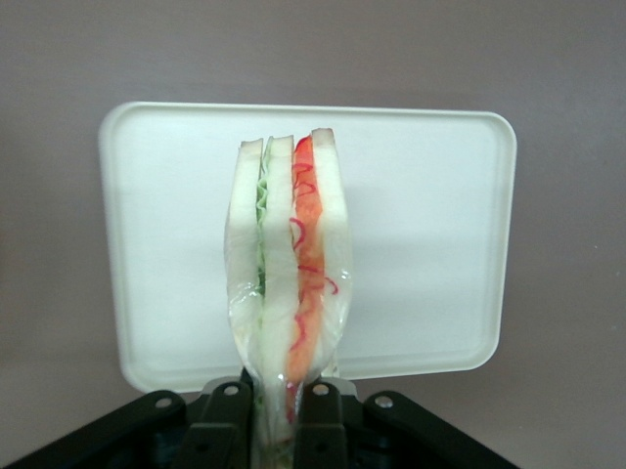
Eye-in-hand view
> How far off is the point at (212, 275) from whoever took this picture? Round it. Tell me briefly.
Roughly 36 centimeters from the viewpoint.
> Which is further off, the triangular white-bread sandwich near (289, 282) or the point at (177, 140)? Tell me briefly.
The point at (177, 140), by depth.
> distance camera the point at (320, 44)
Round it. Answer in a sentence.
It's 34 centimeters away.
